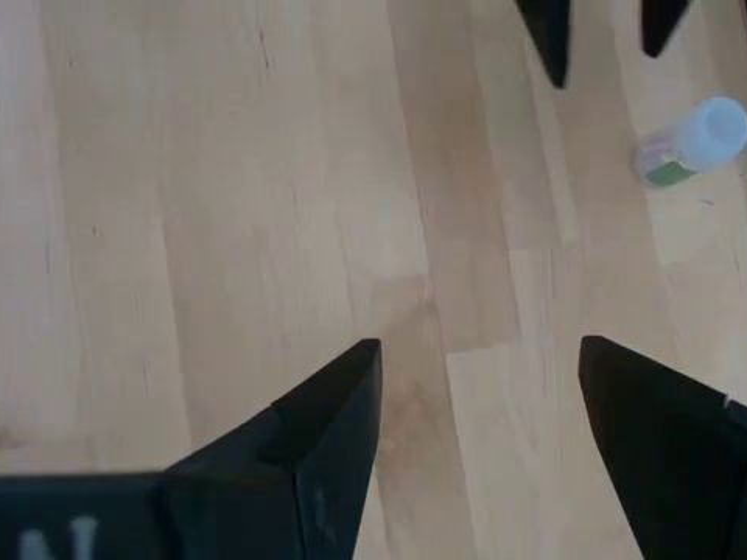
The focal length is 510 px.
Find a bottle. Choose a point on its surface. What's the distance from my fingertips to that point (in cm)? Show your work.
Where the fingertips would meet: pixel (488, 367), depth: about 10.9 cm
Bottle: pixel (694, 140), depth: about 26.4 cm
Ahead = object depth - fingertip depth = 26.4 - 10.9 = 15.5 cm
Right of the fingertips: about 12.4 cm
Down from the fingertips: about -9.2 cm
Straight-line distance = sqrt(ahead^2 + right^2 + down^2) = sqrt(15.5^2 + 12.4^2 + (-9.2)^2) = 21.9 cm
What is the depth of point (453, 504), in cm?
28.3
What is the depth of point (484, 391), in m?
0.291
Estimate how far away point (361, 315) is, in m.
0.286
